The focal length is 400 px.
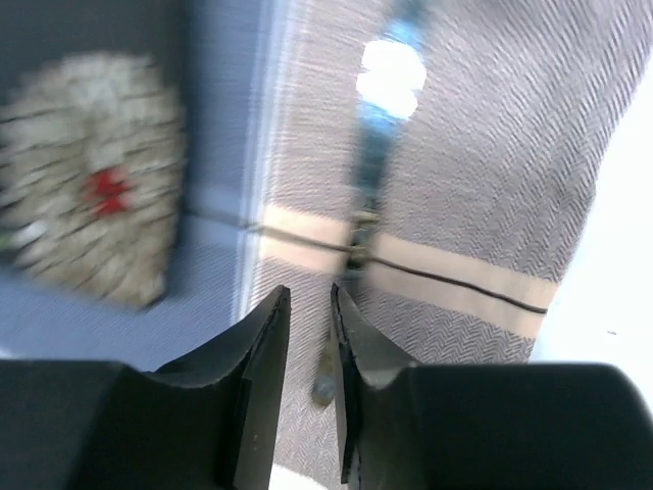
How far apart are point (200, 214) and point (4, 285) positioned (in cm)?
16.6

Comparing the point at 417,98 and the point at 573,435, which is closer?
the point at 573,435

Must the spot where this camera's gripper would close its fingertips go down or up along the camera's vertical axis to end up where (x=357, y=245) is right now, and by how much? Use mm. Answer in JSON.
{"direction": "up", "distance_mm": 19}

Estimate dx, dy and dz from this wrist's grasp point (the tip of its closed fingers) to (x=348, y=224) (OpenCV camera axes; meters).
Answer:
(0.017, -0.030, 0.053)

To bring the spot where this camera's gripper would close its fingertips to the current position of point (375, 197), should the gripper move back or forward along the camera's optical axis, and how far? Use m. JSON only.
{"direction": "forward", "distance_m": 0.046}

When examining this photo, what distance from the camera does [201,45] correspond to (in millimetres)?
196

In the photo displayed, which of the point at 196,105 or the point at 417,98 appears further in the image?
the point at 196,105

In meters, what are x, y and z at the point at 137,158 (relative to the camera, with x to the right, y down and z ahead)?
(-0.105, -0.051, 0.220)

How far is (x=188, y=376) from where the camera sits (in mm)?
66

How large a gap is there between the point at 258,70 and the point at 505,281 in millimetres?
156

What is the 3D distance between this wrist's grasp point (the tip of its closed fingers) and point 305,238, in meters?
0.07

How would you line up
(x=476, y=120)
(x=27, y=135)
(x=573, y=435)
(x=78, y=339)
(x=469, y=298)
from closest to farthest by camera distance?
1. (x=573, y=435)
2. (x=476, y=120)
3. (x=469, y=298)
4. (x=27, y=135)
5. (x=78, y=339)

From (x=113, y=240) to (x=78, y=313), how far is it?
0.242 ft

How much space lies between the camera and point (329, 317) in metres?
0.22

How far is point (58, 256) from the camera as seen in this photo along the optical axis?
234mm

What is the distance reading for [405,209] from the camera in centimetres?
19.3

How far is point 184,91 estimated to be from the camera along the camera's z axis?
0.20m

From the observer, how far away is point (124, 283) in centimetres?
22.2

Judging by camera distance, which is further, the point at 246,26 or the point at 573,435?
the point at 246,26

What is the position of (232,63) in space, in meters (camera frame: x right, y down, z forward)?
(-0.047, -0.092, 0.195)

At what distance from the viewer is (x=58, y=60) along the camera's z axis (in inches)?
8.42

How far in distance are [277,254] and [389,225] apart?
6.3 cm

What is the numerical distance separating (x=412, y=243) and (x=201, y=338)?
0.460ft

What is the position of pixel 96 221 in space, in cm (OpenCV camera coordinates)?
(-13.4, -1.8, 23.0)

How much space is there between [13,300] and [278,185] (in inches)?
8.48

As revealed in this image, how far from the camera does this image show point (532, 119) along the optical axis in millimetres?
170

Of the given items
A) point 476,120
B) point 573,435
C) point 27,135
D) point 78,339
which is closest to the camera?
point 573,435
